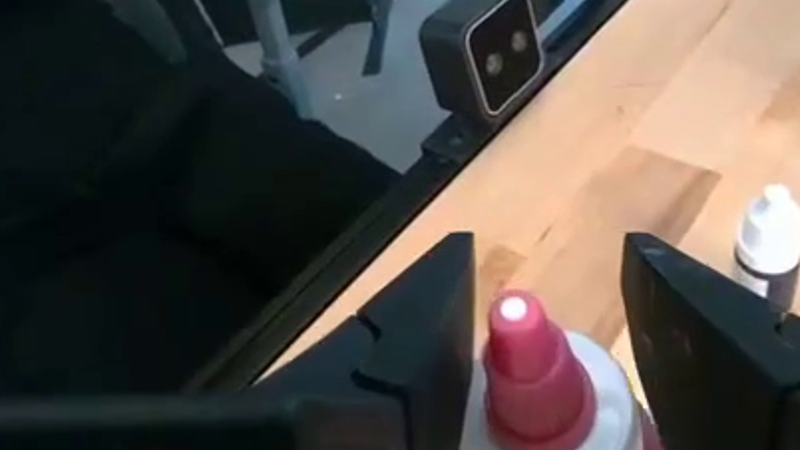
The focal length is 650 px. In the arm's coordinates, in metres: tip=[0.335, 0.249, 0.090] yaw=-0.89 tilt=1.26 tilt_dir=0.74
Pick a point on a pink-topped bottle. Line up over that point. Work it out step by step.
Pink-topped bottle: at (520, 377)
Where the gripper would land: below the image
Gap right in the image: about -0.005 m
Gap up in the image: about -0.027 m, after correcting for the viewing angle (in raw pixels, the point is above the landing spot)
Image right, in the arm's axes = (cos(yaw), sin(yaw)) = (cos(-0.89), sin(-0.89)) = (0.629, -0.777)
Image up, in the arm's axes = (-sin(yaw), cos(yaw)) = (0.777, 0.629)
Move = gap right * image right + gap up * image up = -0.005 * (0.629, -0.777) + (-0.027) * (0.777, 0.629) = (-0.024, -0.013) m
New position = tip + move = (0.335, 0.249) + (-0.024, -0.013) = (0.311, 0.236) m
Length of the move = sqrt((-0.024)^2 + (-0.013)^2) = 0.027 m
Already lined up (within 0.02 m)? 0.027 >= 0.02, so no
